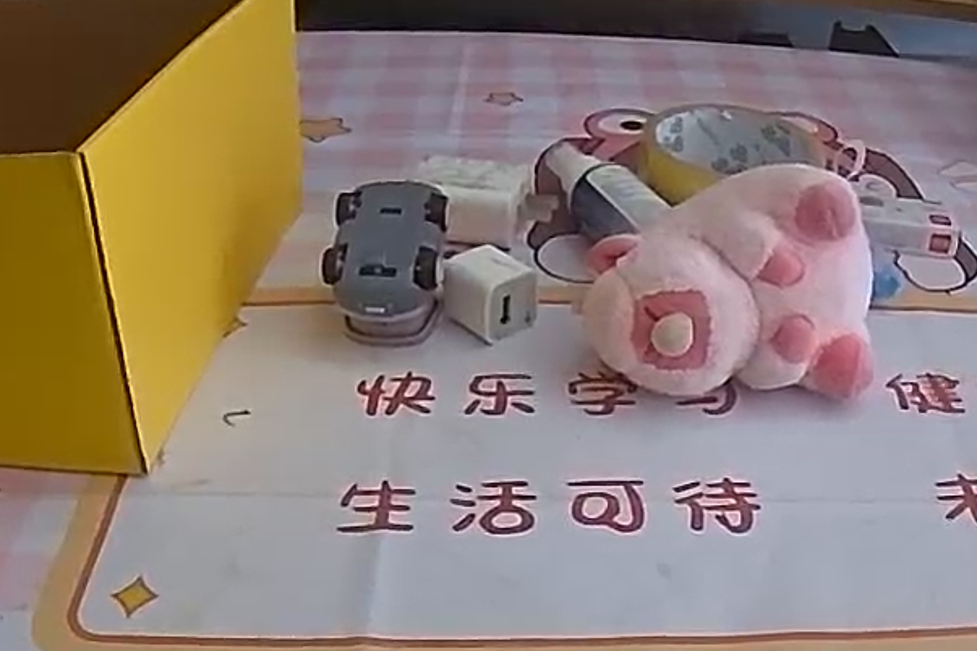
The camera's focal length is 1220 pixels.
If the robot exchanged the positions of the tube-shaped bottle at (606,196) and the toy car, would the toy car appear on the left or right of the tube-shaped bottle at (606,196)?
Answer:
right
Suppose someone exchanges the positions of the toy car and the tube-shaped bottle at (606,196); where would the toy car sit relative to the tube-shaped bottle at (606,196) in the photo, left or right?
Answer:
right
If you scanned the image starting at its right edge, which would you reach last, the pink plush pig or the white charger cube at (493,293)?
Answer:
the white charger cube
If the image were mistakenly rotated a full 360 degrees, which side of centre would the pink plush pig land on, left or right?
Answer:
right
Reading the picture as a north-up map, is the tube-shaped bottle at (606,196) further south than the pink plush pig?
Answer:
no
